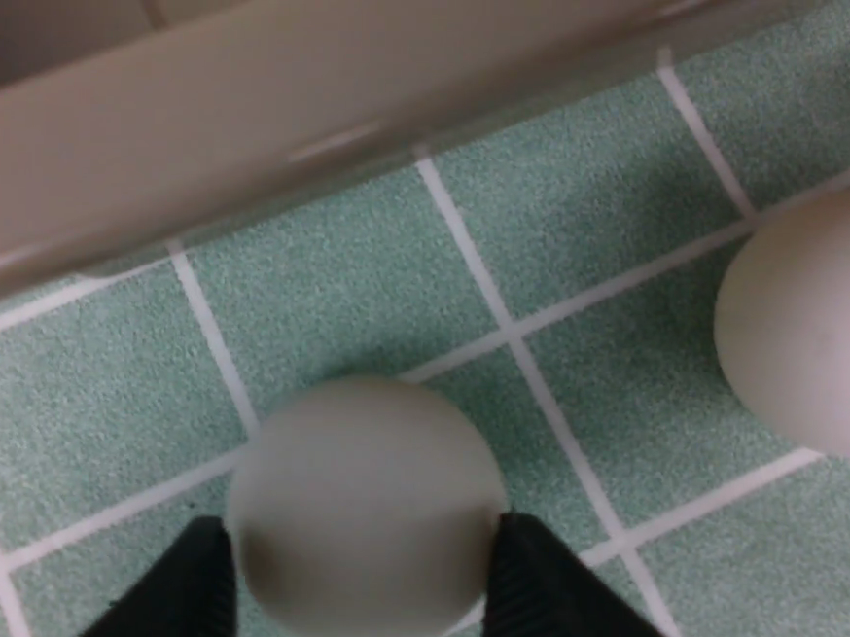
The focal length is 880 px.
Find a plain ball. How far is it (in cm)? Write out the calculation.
Location: (366, 504)
Opposite edges: (233, 482), (490, 551)
Apparent size = √((490 - 233)² + (551 - 482)²) = 266 px
True size ≈ 3.5 cm
Depth = focal length · true size / apparent size = 880 · 3.5 / 266 = 11.6 cm
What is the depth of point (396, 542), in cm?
10.8
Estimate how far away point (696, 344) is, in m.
0.151
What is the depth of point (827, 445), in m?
0.127
